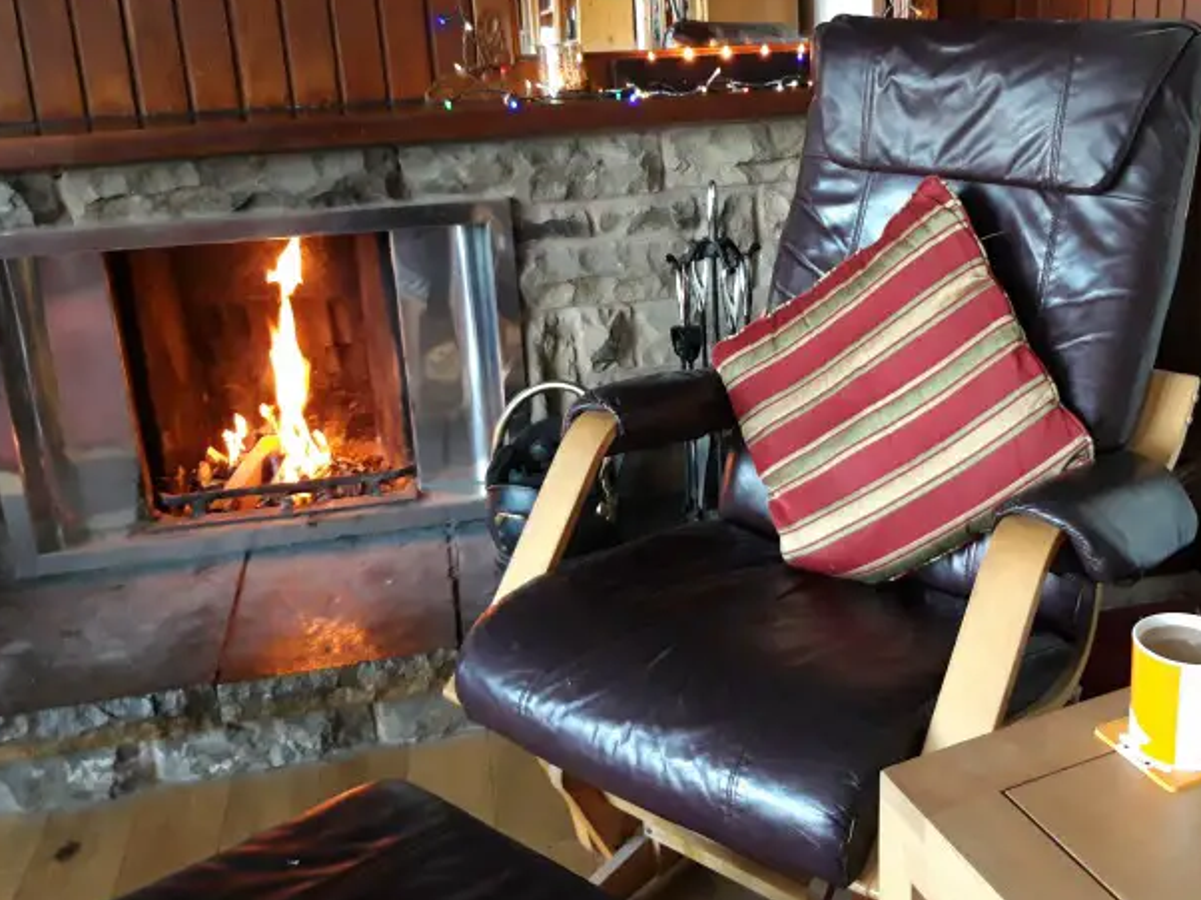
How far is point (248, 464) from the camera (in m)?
2.55
